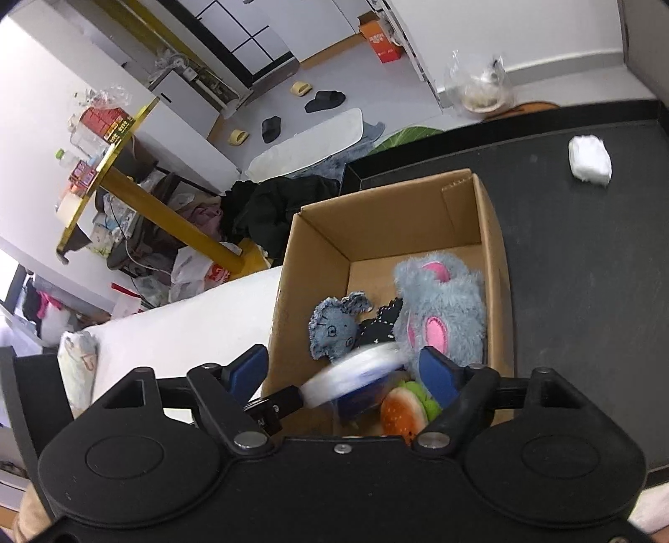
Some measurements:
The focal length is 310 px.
Q: Please compute the straight-line distance between the white wad at (590, 159) and the black tray at (586, 251). (Unit: inches) Answer in JSON.
A: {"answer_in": 3.2}
Q: The spot at pixel (535, 228) further away than the box at (494, 234)? Answer in JSON.
A: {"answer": true}
Q: Looking at this photo, is the round burger toy at (402, 412) or the little blue mouse at (335, 326) farther from where the picture was taken? Answer in JSON.
A: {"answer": "little blue mouse"}
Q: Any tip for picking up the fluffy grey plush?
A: Squeeze its soft body gently.
Q: Estimate depth: the big grey bunny at (443, 309). (Unit: inches) Answer in JSON.
A: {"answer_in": 6.2}
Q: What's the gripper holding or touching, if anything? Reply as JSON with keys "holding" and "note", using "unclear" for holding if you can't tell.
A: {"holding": "unclear", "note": "fingers are spread apart with a white object between them, but contact can't be confirmed"}
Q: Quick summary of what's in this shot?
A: A black gripper is over an open cardboard box of toys on a black surface, with a cluttered room behind it.
